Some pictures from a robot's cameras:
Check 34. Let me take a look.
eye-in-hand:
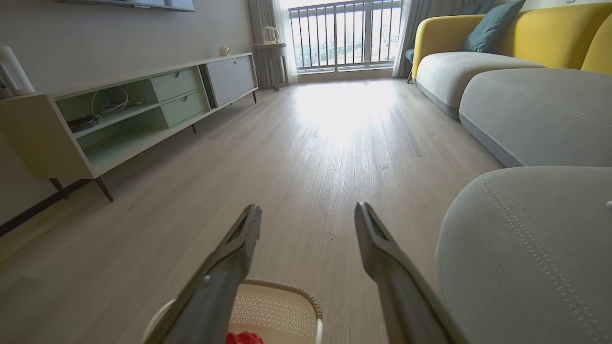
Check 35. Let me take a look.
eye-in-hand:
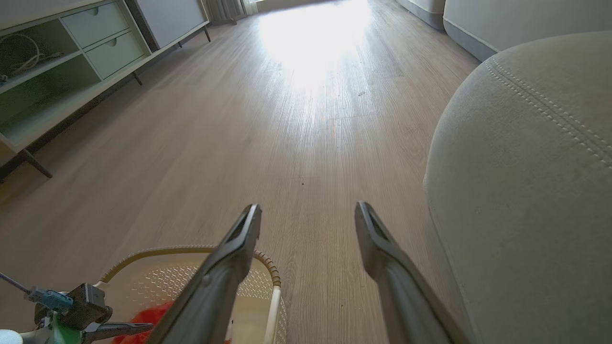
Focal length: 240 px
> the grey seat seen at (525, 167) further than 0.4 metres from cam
no
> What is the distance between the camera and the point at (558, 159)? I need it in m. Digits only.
0.173
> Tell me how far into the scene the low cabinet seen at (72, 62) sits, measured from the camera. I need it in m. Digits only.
1.104
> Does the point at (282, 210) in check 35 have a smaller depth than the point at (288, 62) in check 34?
yes
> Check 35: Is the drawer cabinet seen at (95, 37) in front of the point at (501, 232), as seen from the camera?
no
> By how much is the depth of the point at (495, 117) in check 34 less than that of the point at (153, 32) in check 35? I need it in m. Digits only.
0.431
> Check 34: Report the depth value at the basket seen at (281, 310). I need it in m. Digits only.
0.453
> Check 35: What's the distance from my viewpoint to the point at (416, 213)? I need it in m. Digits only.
0.527
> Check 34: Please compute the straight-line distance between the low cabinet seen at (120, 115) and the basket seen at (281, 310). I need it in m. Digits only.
1.285
